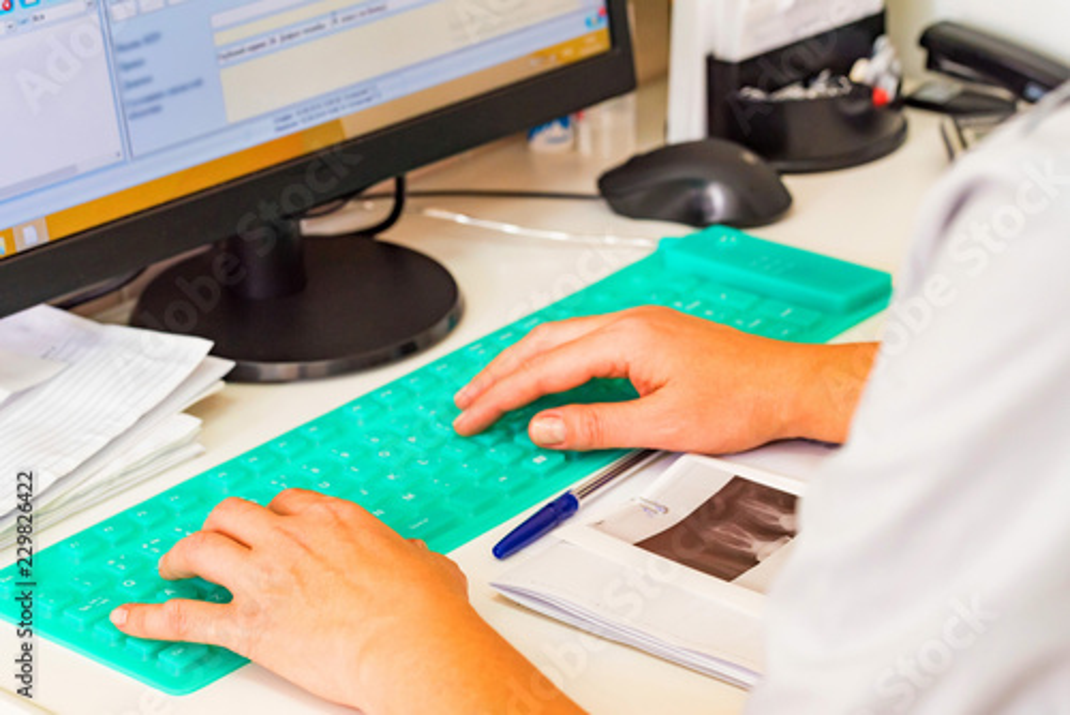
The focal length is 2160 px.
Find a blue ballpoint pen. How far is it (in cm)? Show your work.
Location: (568, 504)
Opposite edges: (495, 555), (655, 450)
Size in pixels = √((655 - 495)² + (555 - 450)²) = 191 px
Physical size ≈ 9.3 cm
Distance = focal length · physical size / size in pixels = 2160 · 9.3 / 191 = 105.2 cm
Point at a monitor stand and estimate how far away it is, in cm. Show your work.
Location: (304, 302)
Opposite edges: (138, 302), (459, 302)
Size in pixels = 459 - 138 = 321 px
Physical size ≈ 18.6 cm
Distance = focal length · physical size / size in pixels = 2160 · 18.6 / 321 = 125.2 cm
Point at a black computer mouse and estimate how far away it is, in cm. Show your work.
Location: (698, 187)
Opposite edges: (600, 183), (786, 189)
Size in pixels = √((786 - 600)² + (189 - 183)²) = 186 px
Physical size ≈ 12.0 cm
Distance = focal length · physical size / size in pixels = 2160 · 12.0 / 186 = 139.4 cm
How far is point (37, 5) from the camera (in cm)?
107.3
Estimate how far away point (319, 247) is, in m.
1.336
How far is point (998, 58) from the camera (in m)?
1.535
